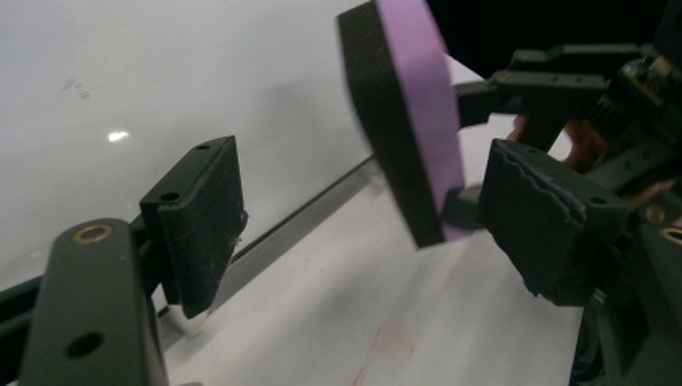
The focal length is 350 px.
Q: Let me know the depth of the spot at pixel (338, 155). (in cm) Tell me briefly.
A: Somewhere near 23.4 cm.
Q: From where this photo was taken, how far away is the spot at pixel (222, 34)? (in cm) Tell me briefly.
A: I'd estimate 16.6 cm.
Q: Nearer to camera: the spot at pixel (607, 148), or the spot at pixel (394, 211)? Tell me briefly.
A: The spot at pixel (607, 148) is closest.
Q: Which is closer to the camera if you compare the spot at pixel (612, 203) and the spot at pixel (589, 143)? Tell me briefly.
A: Pretty sure it's the spot at pixel (612, 203).
Q: distance camera the spot at pixel (489, 288)
(in cm) Tell me briefly.
A: 25.8 cm, roughly.
Q: What distance is there between the spot at pixel (612, 203) and the spot at pixel (589, 143)? (in cm) Tell me briefly.
A: ~14.1 cm
Q: What distance separates the spot at pixel (338, 155) from the spot at pixel (489, 288)? (in cm) Tell me briefly.
A: approx 14.9 cm
